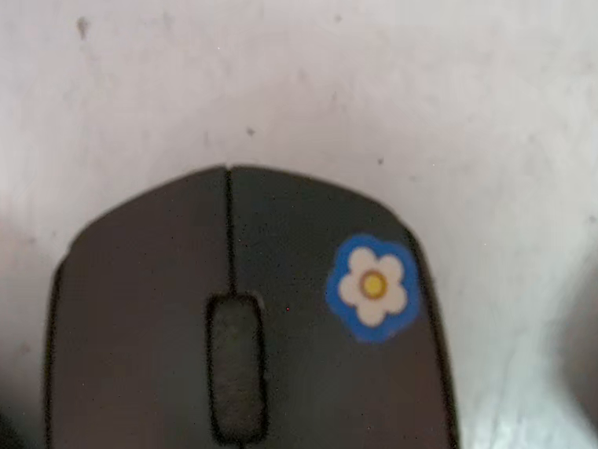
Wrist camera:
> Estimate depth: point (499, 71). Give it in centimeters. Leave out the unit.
8.6
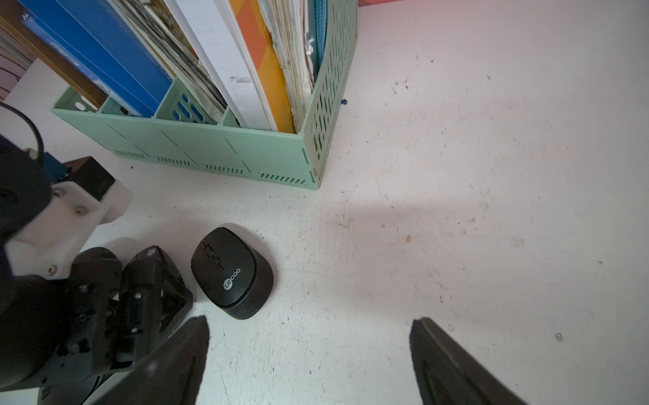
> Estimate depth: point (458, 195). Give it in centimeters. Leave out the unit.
23.6
